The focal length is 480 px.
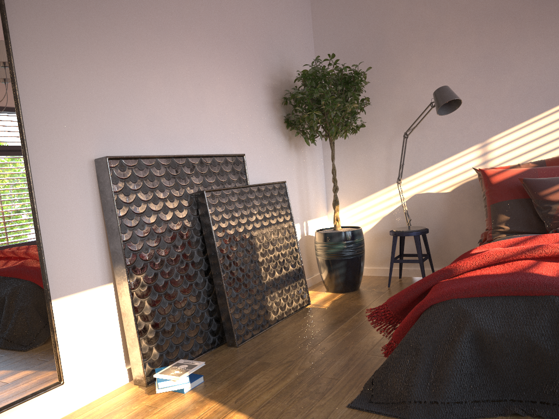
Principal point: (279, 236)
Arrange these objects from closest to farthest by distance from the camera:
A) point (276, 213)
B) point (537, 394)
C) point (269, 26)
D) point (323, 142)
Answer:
point (537, 394)
point (276, 213)
point (269, 26)
point (323, 142)

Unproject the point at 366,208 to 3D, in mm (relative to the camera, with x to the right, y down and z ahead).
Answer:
(847, -267, 4702)

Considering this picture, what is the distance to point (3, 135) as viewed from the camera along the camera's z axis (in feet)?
6.95

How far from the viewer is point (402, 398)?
2.08 m

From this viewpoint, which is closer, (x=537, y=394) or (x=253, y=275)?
(x=537, y=394)

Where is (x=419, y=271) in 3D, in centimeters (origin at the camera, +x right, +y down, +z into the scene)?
(131, 33, 451)

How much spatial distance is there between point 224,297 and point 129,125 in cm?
118

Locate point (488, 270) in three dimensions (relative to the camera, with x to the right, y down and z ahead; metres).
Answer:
(0.99, 0.16, 2.29)

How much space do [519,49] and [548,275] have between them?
2.53 m

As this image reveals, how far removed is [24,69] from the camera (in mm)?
2218

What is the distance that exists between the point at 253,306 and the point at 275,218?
29.3 inches

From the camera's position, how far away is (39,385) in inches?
88.2

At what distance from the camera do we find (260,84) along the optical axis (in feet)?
12.8

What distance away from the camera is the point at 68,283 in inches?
94.2

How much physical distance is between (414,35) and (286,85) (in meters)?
1.20

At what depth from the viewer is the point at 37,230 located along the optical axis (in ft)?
7.33

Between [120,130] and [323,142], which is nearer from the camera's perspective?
[120,130]

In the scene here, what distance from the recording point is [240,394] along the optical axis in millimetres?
2405

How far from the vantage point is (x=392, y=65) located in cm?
436

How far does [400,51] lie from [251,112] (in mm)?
1557

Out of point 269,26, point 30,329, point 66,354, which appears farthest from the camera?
point 269,26

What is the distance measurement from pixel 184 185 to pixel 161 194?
8.5 inches
